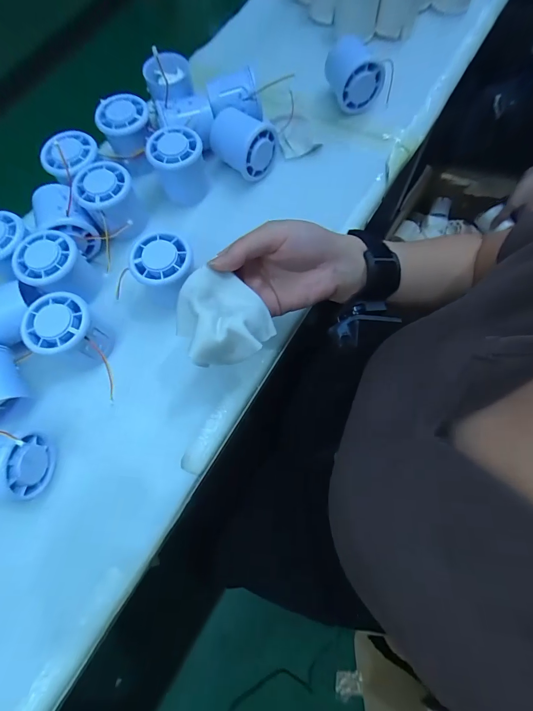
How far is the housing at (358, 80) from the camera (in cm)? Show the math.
Edges: (353, 35), (353, 114)
Real size ≈ 9.5 cm
Apparent size = 114 − 35 = 79 px
Focal length ≈ 340 px
Distance from the camera = focal length × real size ÷ apparent size = 340 × 9.5 ÷ 79 = 40.9 cm
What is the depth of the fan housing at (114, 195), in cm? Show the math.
Edges: (84, 167), (141, 231)
Real size ≈ 8.9 cm
Apparent size = √((141 − 84)² + (231 − 167)²) = 86 px
Distance from the camera = focal length × real size ÷ apparent size = 340 × 8.9 ÷ 86 = 35.2 cm
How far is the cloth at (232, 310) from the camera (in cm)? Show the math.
Edges: (207, 265), (207, 366)
Real size ≈ 7.0 cm
Apparent size = 366 − 265 = 101 px
Distance from the camera = focal length × real size ÷ apparent size = 340 × 7.0 ÷ 101 = 23.6 cm
